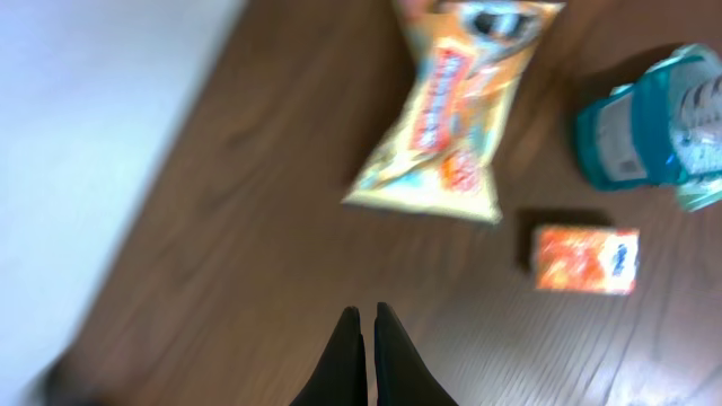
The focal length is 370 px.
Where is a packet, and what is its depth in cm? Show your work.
Pixel: (584, 257)
Edges: (583, 291), (586, 228)
Apparent span = √((586 − 583)² + (291 − 228)²) = 63 px
Physical span ≈ 5.3 cm
Depth = focal length × physical span ÷ apparent span = 370 × 5.3 ÷ 63 = 31.1 cm
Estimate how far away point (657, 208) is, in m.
0.32
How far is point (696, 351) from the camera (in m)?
0.31
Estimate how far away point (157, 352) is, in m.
0.43
